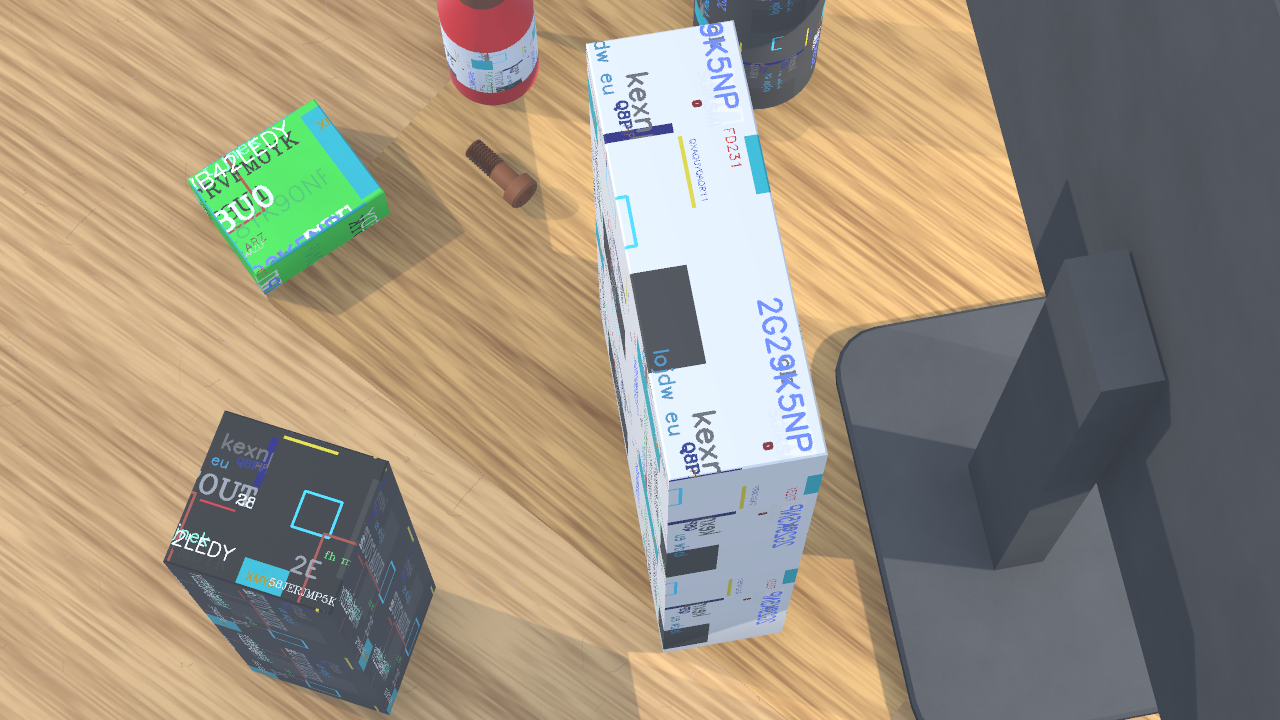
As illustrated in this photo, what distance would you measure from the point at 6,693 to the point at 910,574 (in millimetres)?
448

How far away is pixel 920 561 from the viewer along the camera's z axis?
3.538ft

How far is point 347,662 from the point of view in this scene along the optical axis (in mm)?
957

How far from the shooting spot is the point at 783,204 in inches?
45.48

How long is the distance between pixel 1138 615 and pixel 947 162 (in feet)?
1.06

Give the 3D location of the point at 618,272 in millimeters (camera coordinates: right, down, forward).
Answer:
(-9, -36, 900)

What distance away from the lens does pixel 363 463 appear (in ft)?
2.90

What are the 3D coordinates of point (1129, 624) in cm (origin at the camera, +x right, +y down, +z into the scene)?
(24.0, 13.0, 106.7)

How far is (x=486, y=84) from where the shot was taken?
3.780 ft

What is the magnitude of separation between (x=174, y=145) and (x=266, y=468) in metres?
0.34

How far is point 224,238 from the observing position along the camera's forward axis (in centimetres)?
114.7

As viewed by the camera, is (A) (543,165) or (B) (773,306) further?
(A) (543,165)

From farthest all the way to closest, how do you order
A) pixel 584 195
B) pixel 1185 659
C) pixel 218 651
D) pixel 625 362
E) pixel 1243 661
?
pixel 584 195
pixel 218 651
pixel 625 362
pixel 1185 659
pixel 1243 661

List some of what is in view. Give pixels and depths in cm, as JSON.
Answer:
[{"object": "box", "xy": [701, 334], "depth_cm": 81.7}]

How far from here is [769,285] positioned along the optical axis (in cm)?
82.3

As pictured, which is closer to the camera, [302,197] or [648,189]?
[648,189]

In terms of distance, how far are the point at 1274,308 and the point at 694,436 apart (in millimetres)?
215

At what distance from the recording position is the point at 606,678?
1.07 meters
